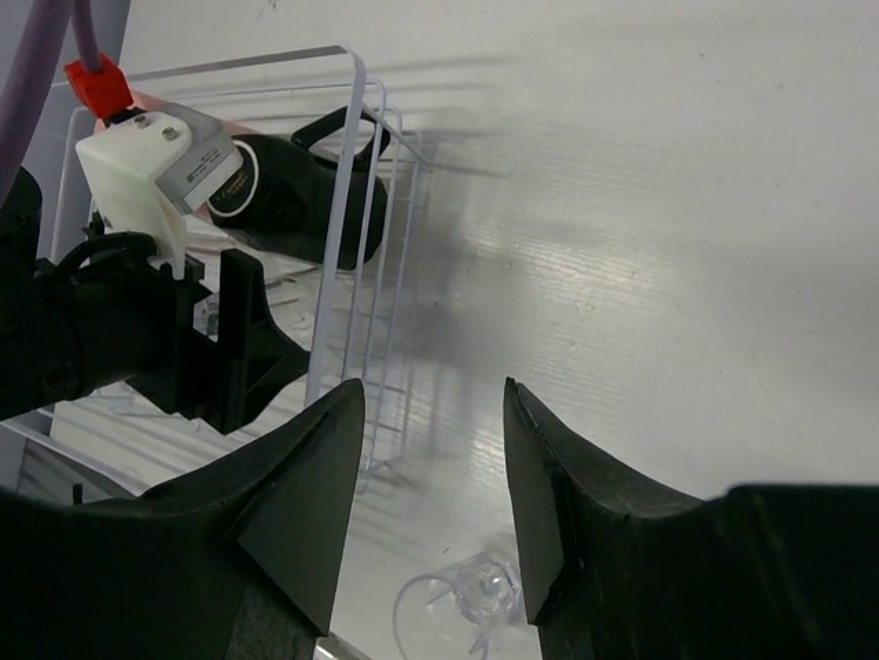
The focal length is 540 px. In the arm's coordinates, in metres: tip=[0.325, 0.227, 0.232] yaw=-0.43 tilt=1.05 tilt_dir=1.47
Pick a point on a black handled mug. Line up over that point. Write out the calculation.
Black handled mug: pixel (276, 202)
Where the gripper would land: (617, 383)
Error right in the image ~ -0.168 m
Error up in the image ~ 0.108 m
Image right, in the arm's axes = (cos(yaw), sin(yaw)) = (cos(-0.43), sin(-0.43)) = (0.909, -0.417)
Image up, in the arm's axes = (-sin(yaw), cos(yaw)) = (0.417, 0.909)
Move = error right * image right + error up * image up = -0.168 * (0.909, -0.417) + 0.108 * (0.417, 0.909) = (-0.108, 0.168) m
Goal = tip + move = (0.325, 0.227) + (-0.108, 0.168) = (0.217, 0.395) m
Length of the move = sqrt((-0.108)**2 + 0.168**2) = 0.200 m
Lined up before the move (within 0.02 m)? 0.200 >= 0.02, so no
